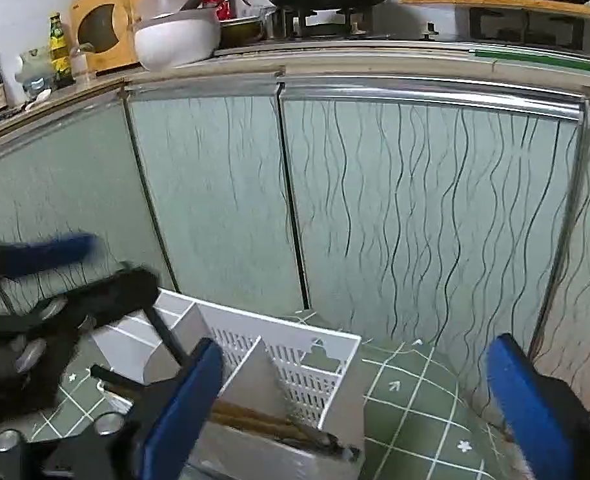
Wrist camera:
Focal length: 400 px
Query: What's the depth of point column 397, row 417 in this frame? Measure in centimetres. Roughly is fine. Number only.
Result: 39
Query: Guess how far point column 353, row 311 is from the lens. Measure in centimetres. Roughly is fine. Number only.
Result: 75
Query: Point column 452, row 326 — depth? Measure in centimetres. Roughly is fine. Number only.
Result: 63
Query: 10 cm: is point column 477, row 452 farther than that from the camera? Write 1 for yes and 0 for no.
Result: 1
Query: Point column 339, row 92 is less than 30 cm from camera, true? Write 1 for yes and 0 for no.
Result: 0
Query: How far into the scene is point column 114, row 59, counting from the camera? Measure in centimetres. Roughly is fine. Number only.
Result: 103
